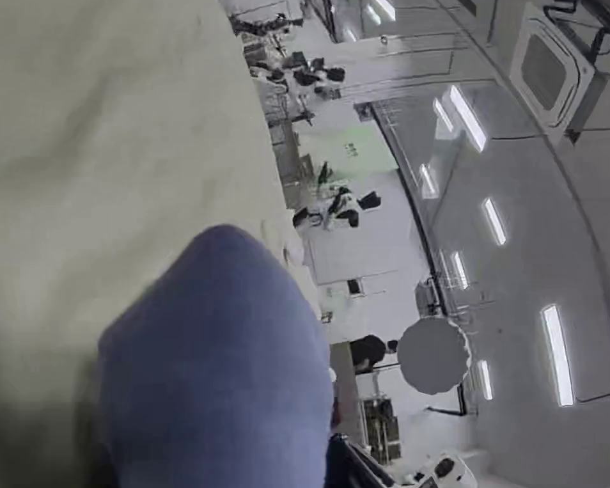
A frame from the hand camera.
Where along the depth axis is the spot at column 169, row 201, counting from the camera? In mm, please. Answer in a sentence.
In camera coordinates, the spot at column 169, row 201 has a depth of 198 millimeters.
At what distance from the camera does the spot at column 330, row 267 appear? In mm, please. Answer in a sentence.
Seen from the camera, the spot at column 330, row 267 lies at a depth of 5455 millimeters.
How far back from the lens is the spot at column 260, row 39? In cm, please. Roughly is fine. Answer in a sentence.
Relative to the camera, the spot at column 260, row 39 sits at a depth of 634 centimeters.
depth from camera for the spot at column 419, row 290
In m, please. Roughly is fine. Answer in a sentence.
The spot at column 419, row 290 appears at a camera distance of 6.52 meters.
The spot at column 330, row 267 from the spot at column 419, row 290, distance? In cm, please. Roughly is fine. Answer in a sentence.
Measured in 3D, the distance from the spot at column 330, row 267 to the spot at column 419, row 290 is 207 centimeters.
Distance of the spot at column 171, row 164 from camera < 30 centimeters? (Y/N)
Y
